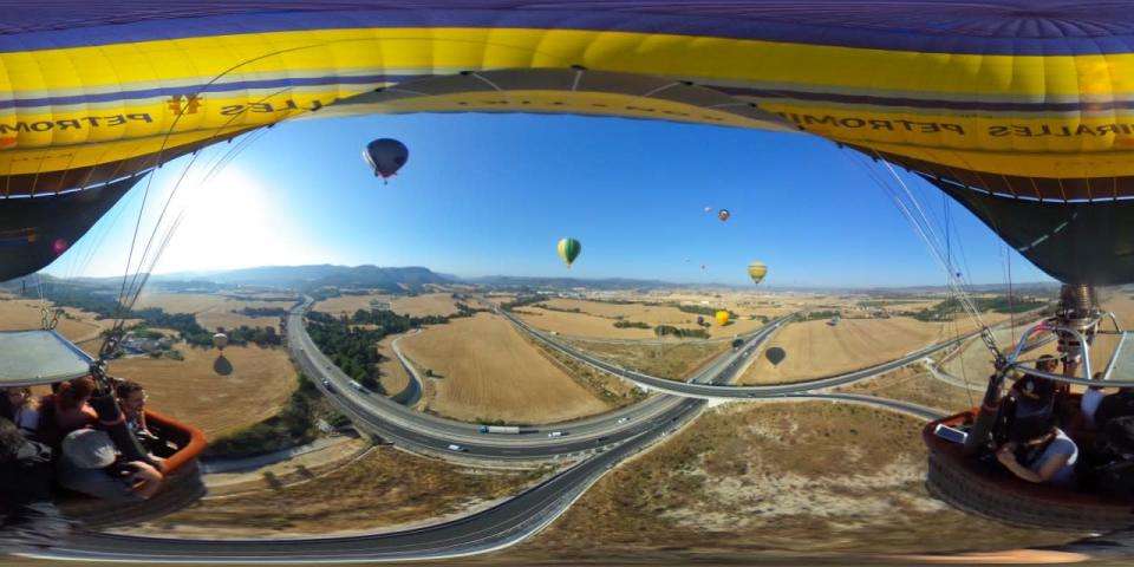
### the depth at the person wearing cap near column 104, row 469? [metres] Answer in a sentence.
The distance between the lens and the person wearing cap near column 104, row 469 is 3.3 metres.

